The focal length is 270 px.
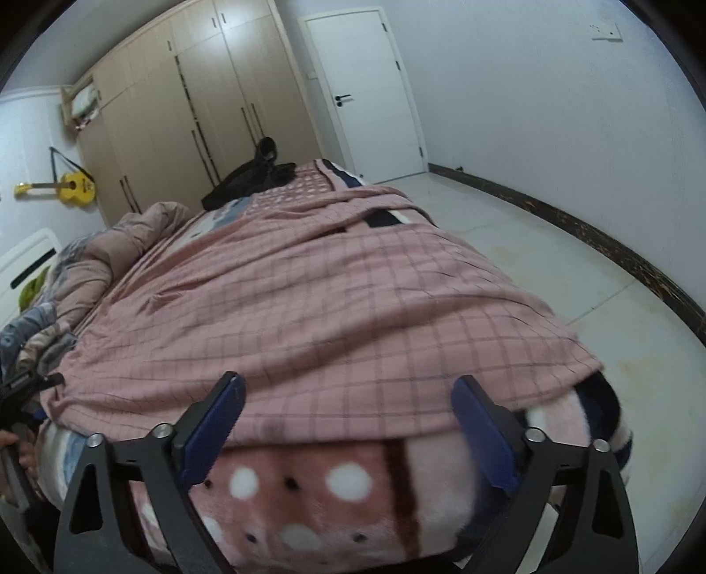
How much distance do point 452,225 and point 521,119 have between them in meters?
0.831

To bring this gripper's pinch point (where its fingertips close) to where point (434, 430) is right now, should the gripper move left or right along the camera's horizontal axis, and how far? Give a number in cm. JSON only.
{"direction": "right", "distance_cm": 3.9}

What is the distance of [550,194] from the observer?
1.136 m

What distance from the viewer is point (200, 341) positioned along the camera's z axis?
0.634 feet

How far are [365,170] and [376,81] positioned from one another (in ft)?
3.268

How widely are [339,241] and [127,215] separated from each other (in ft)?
5.205

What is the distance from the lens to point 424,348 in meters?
0.131

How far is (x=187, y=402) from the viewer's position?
0.506 feet

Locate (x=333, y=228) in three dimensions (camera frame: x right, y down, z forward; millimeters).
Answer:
(-15, -89, 327)

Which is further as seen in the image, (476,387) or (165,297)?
(165,297)

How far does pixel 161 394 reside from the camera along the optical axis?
0.520ft

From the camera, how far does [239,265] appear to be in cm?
31.2

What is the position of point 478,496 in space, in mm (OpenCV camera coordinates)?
(59, 87, 86)

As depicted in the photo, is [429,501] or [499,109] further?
[499,109]

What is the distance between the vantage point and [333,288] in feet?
0.632

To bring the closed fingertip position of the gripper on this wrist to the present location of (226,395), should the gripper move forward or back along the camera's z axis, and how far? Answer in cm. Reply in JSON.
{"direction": "back", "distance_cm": 4.0}

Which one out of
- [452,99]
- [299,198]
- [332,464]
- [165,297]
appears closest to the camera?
[332,464]

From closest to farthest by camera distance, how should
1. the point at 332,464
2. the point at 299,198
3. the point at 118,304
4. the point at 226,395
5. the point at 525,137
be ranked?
the point at 226,395 → the point at 332,464 → the point at 118,304 → the point at 299,198 → the point at 525,137

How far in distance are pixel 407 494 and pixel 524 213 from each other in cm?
176.9

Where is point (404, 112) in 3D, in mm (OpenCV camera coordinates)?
(602, -1926, 2248)

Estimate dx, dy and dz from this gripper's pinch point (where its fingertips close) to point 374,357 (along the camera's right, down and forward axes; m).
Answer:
(0.014, -0.007, 0.009)

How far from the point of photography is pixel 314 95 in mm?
2035

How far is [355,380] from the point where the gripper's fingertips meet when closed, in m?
0.005

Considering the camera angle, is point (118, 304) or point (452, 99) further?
point (452, 99)

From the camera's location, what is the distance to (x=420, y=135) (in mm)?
2411

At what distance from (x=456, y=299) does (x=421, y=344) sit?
0.035 meters

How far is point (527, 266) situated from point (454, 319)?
1102 millimetres
